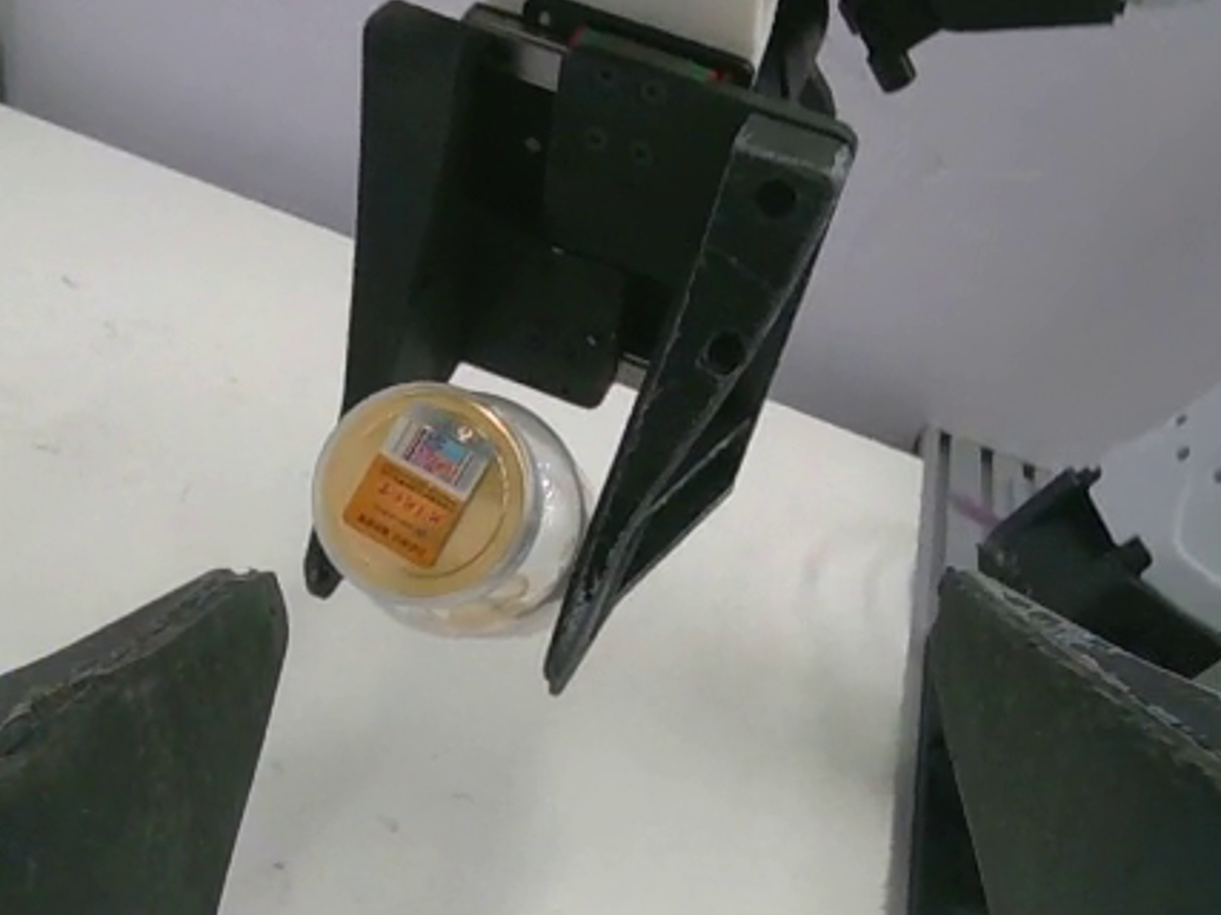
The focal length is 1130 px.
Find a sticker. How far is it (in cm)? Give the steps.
Location: (410, 496)
Opposite edges: (385, 544), (457, 421)
Span in pixels = sqrt((457 - 385)^2 + (544 - 421)^2) = 143 px
Actual span: about 2.5 cm
Distance = focal length * actual span / span in pixels = 1130 * 2.5 / 143 = 19.8 cm
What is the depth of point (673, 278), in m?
0.251
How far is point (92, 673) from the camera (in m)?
0.102
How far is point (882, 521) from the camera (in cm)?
64.9
